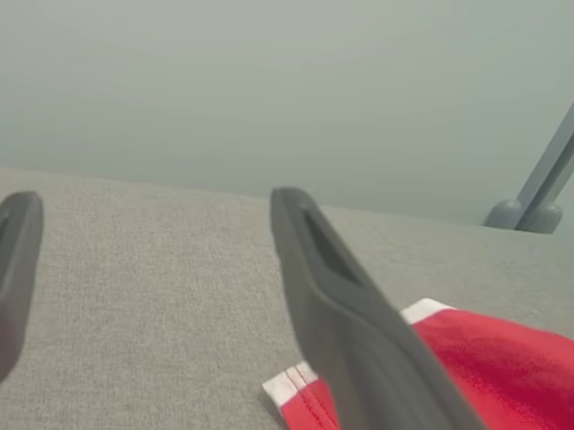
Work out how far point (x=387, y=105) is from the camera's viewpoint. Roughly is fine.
0.76 m

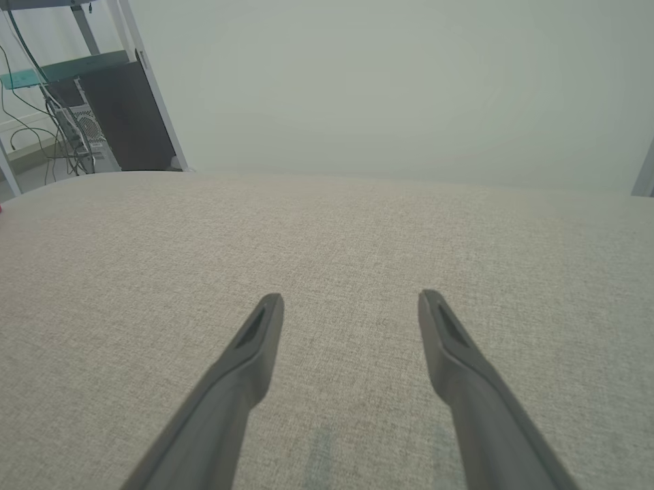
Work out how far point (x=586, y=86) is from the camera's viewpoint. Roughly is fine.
0.50 m

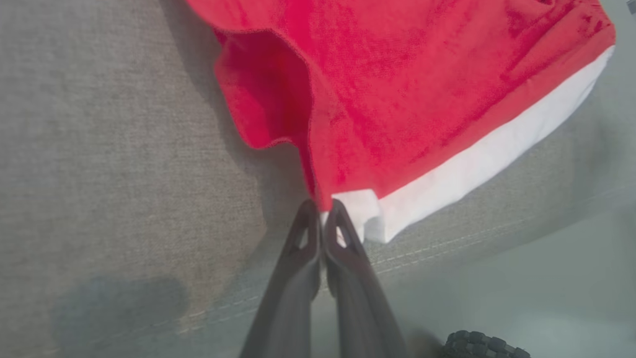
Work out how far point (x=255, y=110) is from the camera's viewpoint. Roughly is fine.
0.12 m

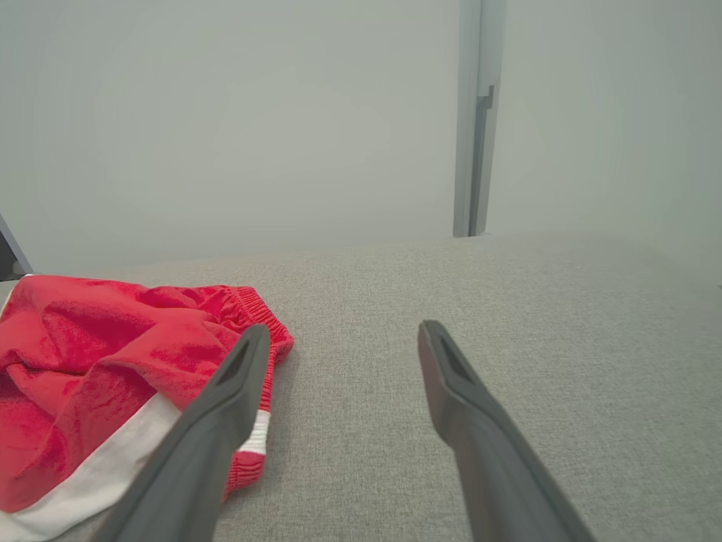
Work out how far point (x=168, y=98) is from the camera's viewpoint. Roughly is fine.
0.66 m

